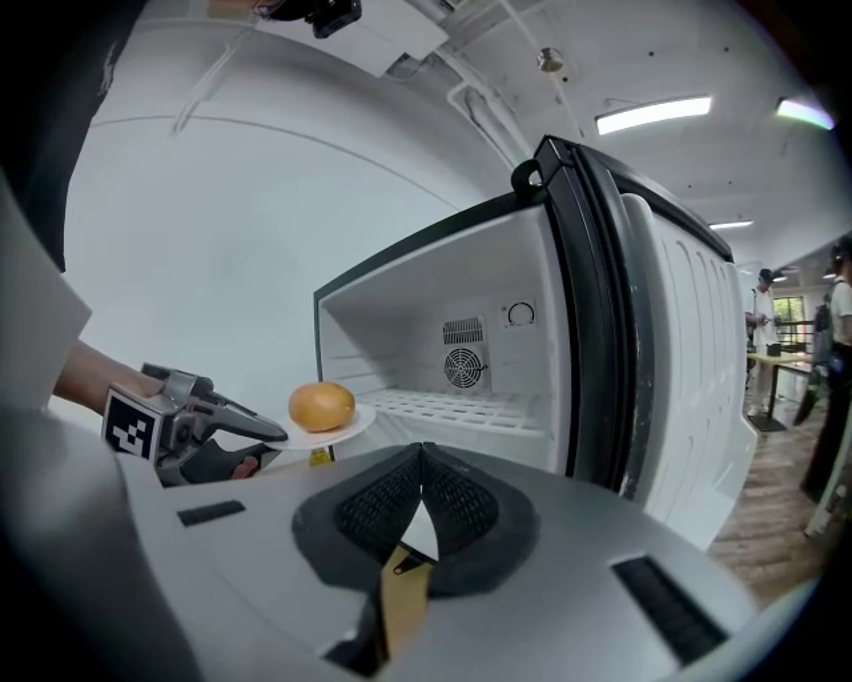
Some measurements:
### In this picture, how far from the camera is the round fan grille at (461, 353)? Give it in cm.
39.5 centimeters.

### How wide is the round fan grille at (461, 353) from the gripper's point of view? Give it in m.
0.083 meters.

